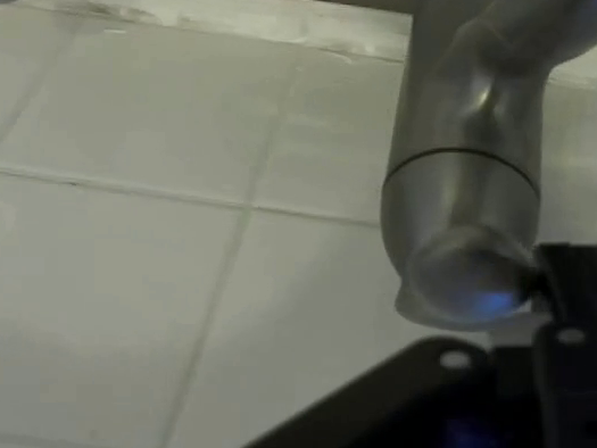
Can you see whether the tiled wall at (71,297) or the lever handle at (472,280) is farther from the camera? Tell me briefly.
The tiled wall, by depth.
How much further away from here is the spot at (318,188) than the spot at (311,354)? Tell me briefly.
Approximately 5.5 centimeters.
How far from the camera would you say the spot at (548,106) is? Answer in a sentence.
It's roughly 39.4 centimeters from the lens.
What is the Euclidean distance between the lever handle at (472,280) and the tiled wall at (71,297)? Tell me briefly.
~16.1 centimeters
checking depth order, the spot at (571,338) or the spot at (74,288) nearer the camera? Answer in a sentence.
The spot at (571,338) is in front.
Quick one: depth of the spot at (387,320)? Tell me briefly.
Looks like 31.3 centimeters.
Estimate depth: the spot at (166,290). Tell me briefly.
32.6 centimeters from the camera.
